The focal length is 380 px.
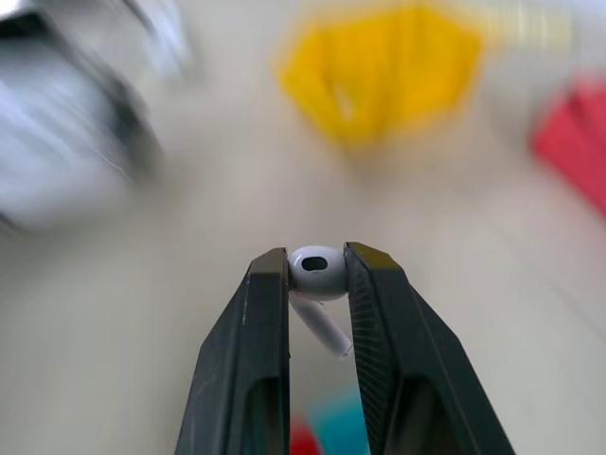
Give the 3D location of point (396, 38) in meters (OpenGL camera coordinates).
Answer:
(0.103, 0.203, -0.398)

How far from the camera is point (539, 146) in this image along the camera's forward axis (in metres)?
0.349

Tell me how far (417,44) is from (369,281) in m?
0.411

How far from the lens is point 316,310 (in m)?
0.111

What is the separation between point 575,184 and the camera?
32.2 cm

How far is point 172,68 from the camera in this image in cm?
43.0

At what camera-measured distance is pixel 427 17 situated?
389 mm

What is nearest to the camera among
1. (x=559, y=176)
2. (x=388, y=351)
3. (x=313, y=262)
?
(x=388, y=351)

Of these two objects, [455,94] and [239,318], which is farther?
[455,94]

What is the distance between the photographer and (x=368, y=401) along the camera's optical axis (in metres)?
0.072

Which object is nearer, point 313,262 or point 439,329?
point 439,329

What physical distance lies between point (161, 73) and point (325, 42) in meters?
0.197

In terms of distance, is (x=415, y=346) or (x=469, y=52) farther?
(x=469, y=52)

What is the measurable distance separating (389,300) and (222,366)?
32mm

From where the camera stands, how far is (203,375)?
0.200 feet

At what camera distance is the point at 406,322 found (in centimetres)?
6.5

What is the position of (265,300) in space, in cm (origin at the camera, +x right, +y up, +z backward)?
(-0.6, -1.4, -7.0)

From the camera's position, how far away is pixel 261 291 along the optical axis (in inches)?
2.84

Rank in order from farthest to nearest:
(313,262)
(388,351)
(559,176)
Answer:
(559,176)
(313,262)
(388,351)

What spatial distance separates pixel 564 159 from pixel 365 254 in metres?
0.331

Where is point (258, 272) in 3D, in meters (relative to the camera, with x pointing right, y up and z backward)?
(-0.008, -0.009, -0.077)
